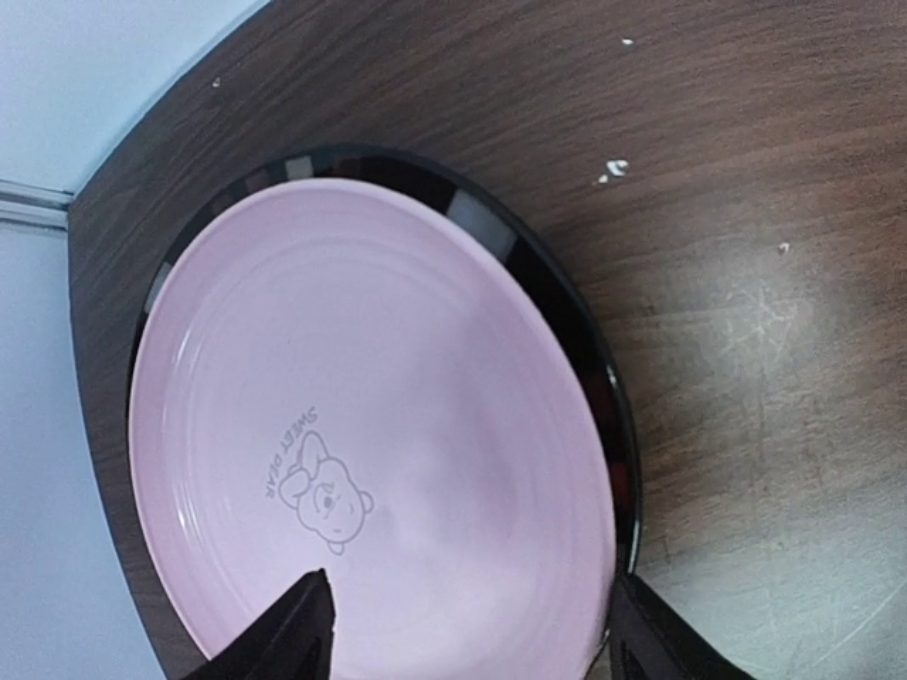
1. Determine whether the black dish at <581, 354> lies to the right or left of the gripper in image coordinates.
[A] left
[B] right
B
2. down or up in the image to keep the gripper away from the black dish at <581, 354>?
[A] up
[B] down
B
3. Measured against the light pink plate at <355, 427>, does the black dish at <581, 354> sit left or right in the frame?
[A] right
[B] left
A
